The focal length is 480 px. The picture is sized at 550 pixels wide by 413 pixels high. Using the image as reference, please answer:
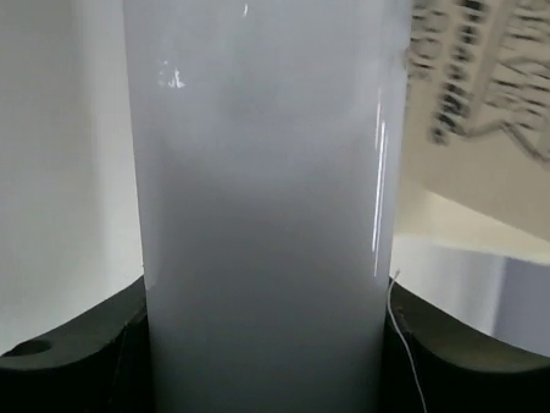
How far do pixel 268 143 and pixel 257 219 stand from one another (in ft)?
0.04

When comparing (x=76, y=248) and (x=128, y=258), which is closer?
(x=76, y=248)

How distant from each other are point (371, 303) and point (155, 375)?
0.04m

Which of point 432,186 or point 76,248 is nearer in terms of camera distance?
point 76,248

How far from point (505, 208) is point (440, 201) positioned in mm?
47

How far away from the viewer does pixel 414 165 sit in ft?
0.96

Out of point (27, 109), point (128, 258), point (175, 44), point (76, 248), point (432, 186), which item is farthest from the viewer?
point (432, 186)

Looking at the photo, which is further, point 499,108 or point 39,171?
point 499,108

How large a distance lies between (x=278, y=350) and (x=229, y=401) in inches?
0.55

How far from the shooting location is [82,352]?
0.07 meters

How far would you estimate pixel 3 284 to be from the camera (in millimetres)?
196

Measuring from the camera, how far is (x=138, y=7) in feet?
0.24

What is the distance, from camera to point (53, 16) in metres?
0.19

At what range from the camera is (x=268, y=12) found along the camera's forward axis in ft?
0.22

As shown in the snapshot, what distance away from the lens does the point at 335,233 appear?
0.261ft

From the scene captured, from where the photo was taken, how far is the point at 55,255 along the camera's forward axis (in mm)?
211

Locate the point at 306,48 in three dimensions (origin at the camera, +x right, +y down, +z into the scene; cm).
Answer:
(0.5, -2.4, 7.0)

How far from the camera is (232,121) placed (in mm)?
73

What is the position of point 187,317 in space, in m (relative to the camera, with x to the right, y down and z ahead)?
(-0.015, 0.019, 0.083)

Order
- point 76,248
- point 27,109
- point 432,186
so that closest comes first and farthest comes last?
1. point 27,109
2. point 76,248
3. point 432,186

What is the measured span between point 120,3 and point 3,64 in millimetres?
60

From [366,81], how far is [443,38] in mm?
230

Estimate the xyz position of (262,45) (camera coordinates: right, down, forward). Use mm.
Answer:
(-2, -24, 70)
